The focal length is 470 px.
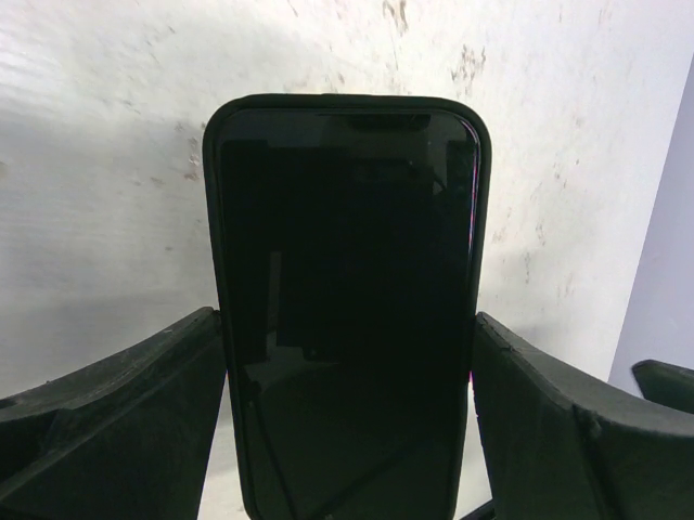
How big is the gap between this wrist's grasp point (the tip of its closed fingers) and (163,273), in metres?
0.076

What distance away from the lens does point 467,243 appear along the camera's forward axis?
0.125m

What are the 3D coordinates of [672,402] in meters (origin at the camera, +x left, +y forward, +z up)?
(-0.189, 0.262, -0.083)

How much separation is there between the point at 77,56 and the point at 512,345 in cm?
15.1

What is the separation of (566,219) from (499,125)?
167mm

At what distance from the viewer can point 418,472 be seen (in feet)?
0.480

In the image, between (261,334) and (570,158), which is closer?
(261,334)

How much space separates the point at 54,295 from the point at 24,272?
0.012 meters

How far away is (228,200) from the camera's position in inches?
4.70

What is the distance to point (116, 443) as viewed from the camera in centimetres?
8.2

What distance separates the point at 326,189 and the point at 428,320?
0.046 metres

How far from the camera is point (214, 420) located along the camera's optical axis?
0.132 m

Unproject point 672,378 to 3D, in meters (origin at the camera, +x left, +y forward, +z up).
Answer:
(-0.187, 0.259, -0.068)

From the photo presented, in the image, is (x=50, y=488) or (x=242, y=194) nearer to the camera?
(x=50, y=488)

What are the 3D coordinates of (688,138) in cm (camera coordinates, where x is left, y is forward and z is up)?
(-50.0, 66.6, 17.9)

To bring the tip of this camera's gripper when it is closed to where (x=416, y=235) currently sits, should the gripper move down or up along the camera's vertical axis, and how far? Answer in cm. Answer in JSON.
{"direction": "up", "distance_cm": 2.5}

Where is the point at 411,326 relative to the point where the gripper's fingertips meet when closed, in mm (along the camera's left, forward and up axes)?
(-19, -18, 0)

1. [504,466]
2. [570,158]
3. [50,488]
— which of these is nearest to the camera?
[50,488]

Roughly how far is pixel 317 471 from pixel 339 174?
93 millimetres

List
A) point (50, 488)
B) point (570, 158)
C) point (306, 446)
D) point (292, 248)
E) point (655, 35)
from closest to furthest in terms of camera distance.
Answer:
point (50, 488), point (292, 248), point (306, 446), point (570, 158), point (655, 35)

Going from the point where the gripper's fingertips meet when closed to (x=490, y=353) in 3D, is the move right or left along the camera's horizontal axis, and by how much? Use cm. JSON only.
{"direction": "right", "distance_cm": 3.6}

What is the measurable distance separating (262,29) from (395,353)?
0.137 m

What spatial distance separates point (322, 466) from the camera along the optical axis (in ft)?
0.480

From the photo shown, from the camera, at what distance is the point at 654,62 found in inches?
20.52

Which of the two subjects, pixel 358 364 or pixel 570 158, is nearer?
pixel 358 364

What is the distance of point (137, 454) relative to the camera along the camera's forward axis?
0.089 metres

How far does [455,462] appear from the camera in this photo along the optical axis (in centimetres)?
14.5
